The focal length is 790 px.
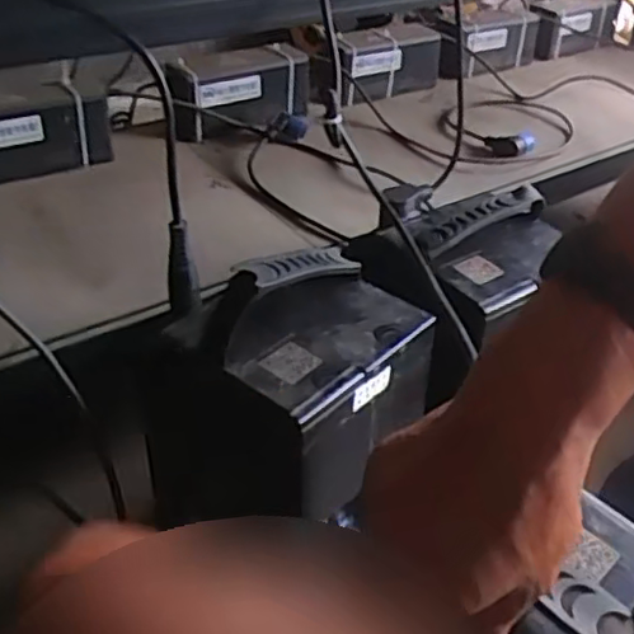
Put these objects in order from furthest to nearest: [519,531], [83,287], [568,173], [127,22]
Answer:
[568,173] → [83,287] → [127,22] → [519,531]

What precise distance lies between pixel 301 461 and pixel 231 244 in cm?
29.6

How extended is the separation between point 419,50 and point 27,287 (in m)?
0.671

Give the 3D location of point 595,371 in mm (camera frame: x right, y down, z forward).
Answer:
(105, 21, 292)

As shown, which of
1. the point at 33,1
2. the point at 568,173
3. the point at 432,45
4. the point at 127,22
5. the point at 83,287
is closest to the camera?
the point at 33,1

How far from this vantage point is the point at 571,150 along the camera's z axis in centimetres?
99.8

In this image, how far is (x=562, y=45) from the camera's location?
1285mm

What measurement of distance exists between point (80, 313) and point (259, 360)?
0.740ft

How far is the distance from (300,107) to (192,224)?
13.00 inches

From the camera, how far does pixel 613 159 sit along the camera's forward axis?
101.5cm

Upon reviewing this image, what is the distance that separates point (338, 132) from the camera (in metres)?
0.615

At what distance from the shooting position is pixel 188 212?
84.4cm

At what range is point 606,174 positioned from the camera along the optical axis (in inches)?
40.22

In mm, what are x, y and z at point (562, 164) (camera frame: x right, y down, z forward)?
(319, -198, 991)

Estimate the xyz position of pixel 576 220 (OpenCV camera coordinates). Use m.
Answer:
(0.409, -0.152, 1.208)

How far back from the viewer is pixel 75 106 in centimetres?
88.2

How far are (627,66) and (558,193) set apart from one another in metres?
0.358

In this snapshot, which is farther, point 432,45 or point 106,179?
point 432,45

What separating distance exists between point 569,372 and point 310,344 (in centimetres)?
29.4

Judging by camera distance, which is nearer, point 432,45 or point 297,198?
point 297,198

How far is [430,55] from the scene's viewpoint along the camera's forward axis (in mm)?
1129

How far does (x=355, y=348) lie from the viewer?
572mm

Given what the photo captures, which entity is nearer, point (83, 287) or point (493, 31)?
point (83, 287)
